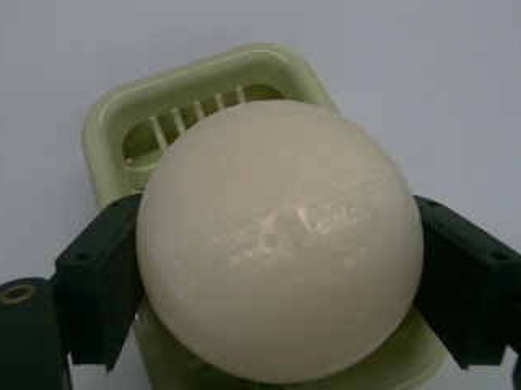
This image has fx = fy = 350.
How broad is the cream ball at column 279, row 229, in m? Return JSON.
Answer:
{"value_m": 0.058}
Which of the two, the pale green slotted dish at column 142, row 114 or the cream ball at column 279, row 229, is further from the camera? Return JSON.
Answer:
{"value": "pale green slotted dish"}
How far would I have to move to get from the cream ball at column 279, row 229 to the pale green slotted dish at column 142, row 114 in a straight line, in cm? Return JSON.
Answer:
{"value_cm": 8.5}
